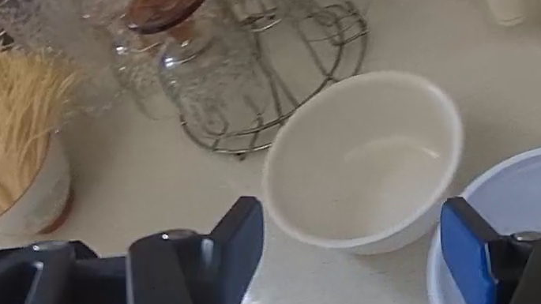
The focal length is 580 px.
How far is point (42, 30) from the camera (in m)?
0.472
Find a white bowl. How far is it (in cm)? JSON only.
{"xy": [363, 165], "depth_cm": 37.6}
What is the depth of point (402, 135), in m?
0.369
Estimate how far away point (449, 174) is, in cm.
29.1
